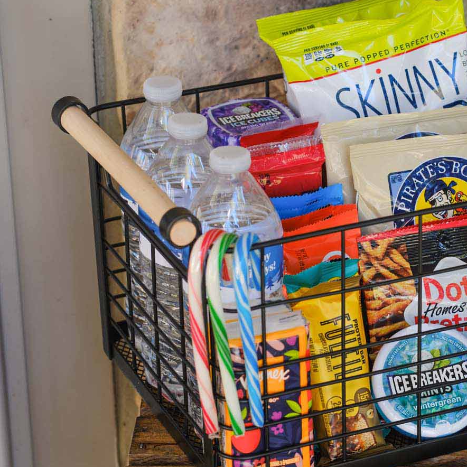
[INFO] the plastic water bottle @ <145, 155>/the blue and white candy cane @ <244, 318> closer to camera: the blue and white candy cane
[INFO] spatial distance the blue and white candy cane @ <244, 318> to the black wire basket @ <168, 326>: 5.5in
[INFO] estimated 3D distance, the plastic water bottle @ <145, 155> to the red and white candy cane @ <198, 330>: 8.5in
[INFO] the spot at pixel <49, 327> depth beyond the black wire basket @ <168, 326>: 7.3in
[INFO] farther from camera (the spot at pixel <366, 258> vs the spot at pixel <65, 409>): the spot at pixel <65, 409>
[INFO] point-to-point distance the spot at pixel <366, 258>–the spot at pixel <49, 327>: 13.2in
[INFO] range the spot at pixel <65, 409> to the spot at pixel <186, 180>: 12.1in
